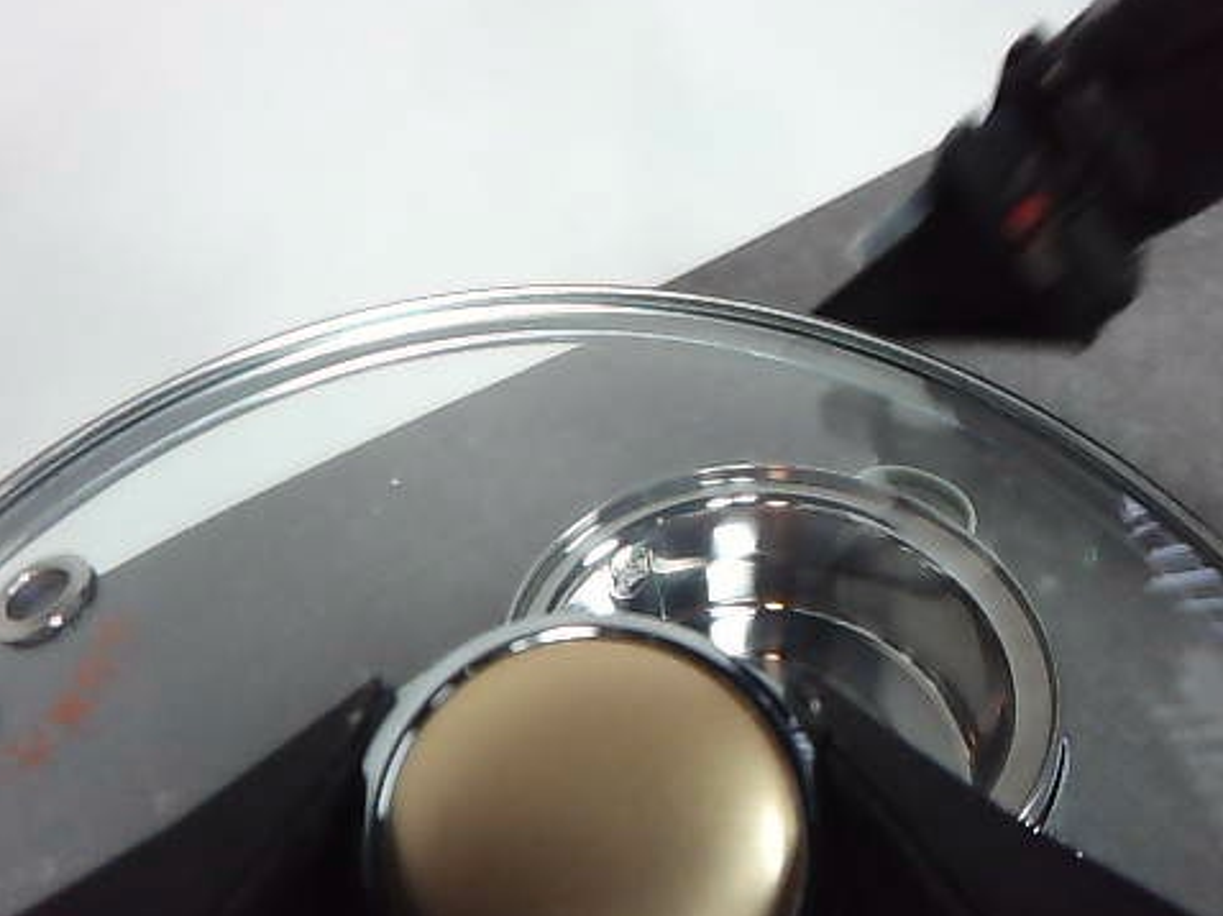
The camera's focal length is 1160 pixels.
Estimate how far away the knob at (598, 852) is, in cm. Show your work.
Real span ≈ 3.8 cm
Edges: (362, 852), (820, 852)
Apparent span = 820 - 362 = 458 px
Depth = focal length × real span / apparent span = 1160 × 3.8 / 458 = 9.6 cm
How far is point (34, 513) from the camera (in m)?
0.187
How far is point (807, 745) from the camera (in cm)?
11.0
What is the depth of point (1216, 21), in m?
0.298
